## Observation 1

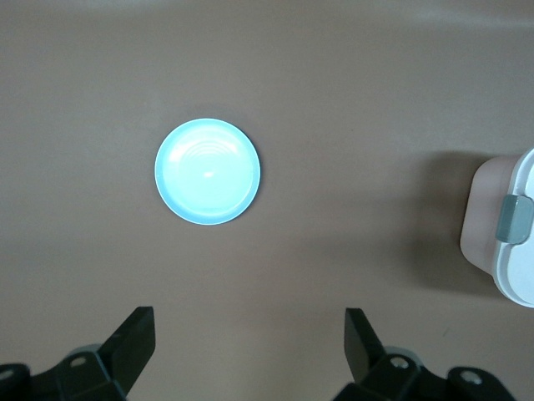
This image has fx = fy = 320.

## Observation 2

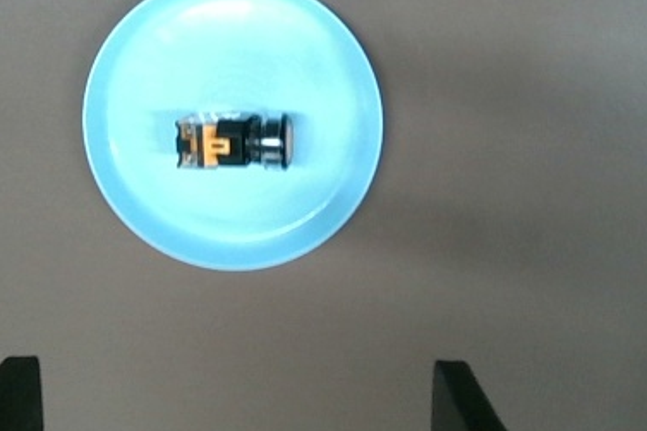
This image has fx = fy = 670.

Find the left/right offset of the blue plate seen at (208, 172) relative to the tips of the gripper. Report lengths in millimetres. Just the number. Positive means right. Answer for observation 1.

-100

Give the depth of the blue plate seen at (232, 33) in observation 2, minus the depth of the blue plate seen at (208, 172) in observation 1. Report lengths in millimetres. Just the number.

-167

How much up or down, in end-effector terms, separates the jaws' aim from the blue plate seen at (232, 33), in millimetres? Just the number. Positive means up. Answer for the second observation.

+108

